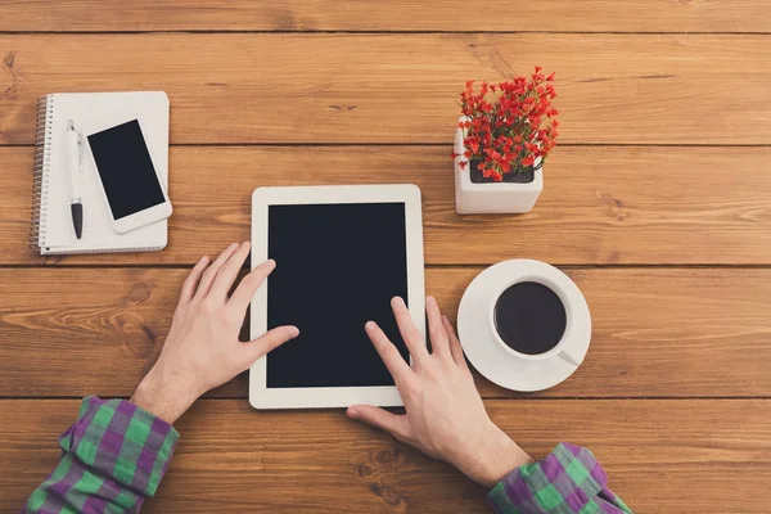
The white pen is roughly 1.1 centimeters across.
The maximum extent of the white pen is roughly 13.1 centimeters.
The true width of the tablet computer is 19.2 centimeters.
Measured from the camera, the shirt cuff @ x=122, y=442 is 91.4 centimeters away.
